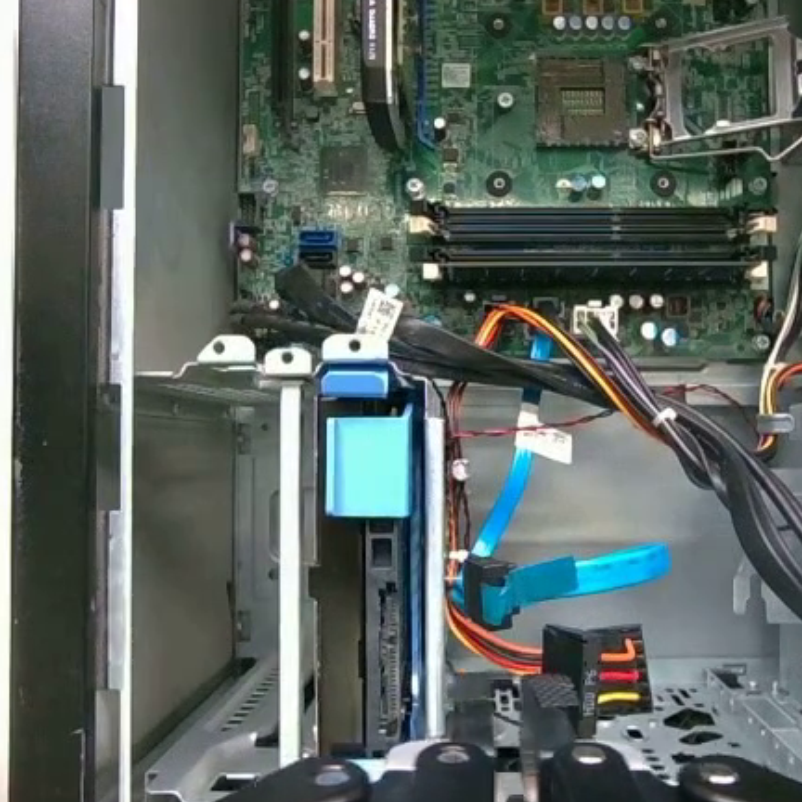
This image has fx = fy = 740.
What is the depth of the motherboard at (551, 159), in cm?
33.8
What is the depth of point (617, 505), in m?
0.350
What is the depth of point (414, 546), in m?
0.204
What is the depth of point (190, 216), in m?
0.272
